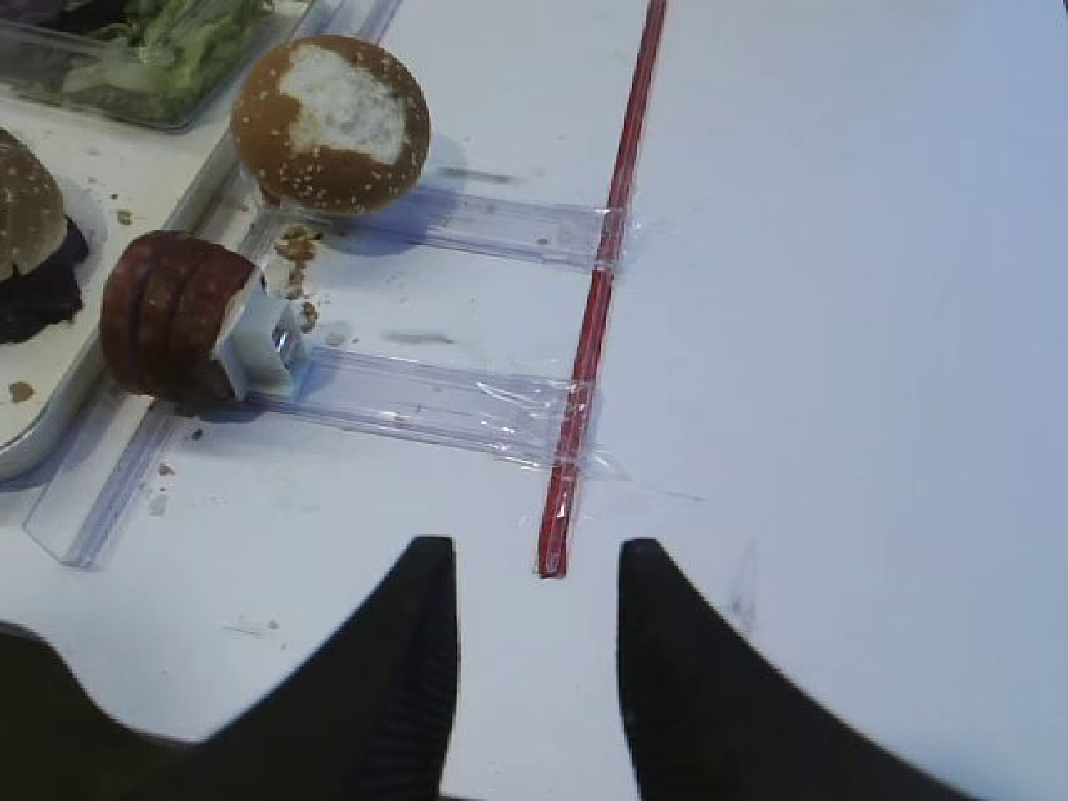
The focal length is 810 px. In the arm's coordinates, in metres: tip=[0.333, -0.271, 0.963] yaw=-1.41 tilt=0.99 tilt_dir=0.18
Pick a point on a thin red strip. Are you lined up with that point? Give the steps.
Thin red strip: pixel (598, 302)
Going straight down, the gripper lands at: (540, 791)
Offset right in the image ≈ 0.026 m
Offset up in the image ≈ 0.202 m
Image right, in the arm's axes = (cos(yaw), sin(yaw)) = (cos(-1.41), sin(-1.41)) = (0.160, -0.987)
Image up, in the arm's axes = (-sin(yaw), cos(yaw)) = (0.987, 0.160)
Move = offset right × image right + offset up × image up = 0.026 × (0.160, -0.987) + 0.202 × (0.987, 0.160) = (0.204, 0.007) m
Target = tip + move = (0.333, -0.271) + (0.204, 0.007) = (0.537, -0.264) m
Distance to move = √(0.204² + 0.007²) = 0.204 m
Lined up (within 0.02 m)? 0.204 ≥ 0.02, so no
